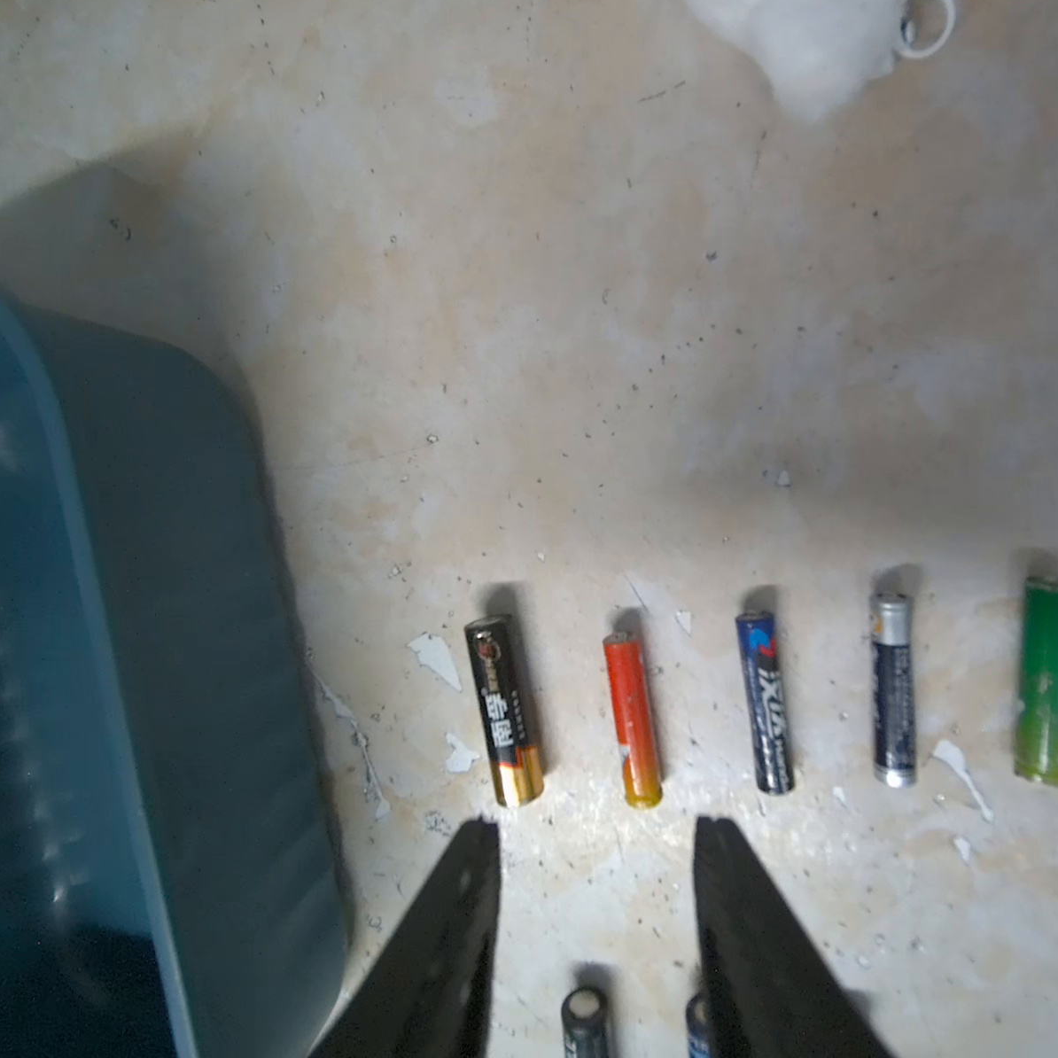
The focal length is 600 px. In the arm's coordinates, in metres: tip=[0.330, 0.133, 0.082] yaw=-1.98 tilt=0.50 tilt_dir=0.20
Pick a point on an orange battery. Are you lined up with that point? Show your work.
Orange battery: pixel (632, 716)
Spot straight below the gripper: (667, 698)
Offset right in the picture ≈ -0.008 m
Offset up in the picture ≈ -0.002 m
Picture right, in the arm's axes = (cos(yaw), sin(yaw)) = (cos(-1.98), sin(-1.98)) = (-0.398, -0.917)
Picture up, in the arm's axes = (-sin(yaw), cos(yaw)) = (0.917, -0.398)
Move = offset right × picture right + offset up × picture up = -0.008 × (-0.398, -0.917) + (-0.002) × (0.917, -0.398) = (0.001, 0.008) m
New position = tip + move = (0.330, 0.133) + (0.001, 0.008) = (0.331, 0.141) m
Length of the move = √(0.001² + 0.008²) = 0.008 m
Lined up (within 0.02 m)? 0.008 < 0.02, so yes
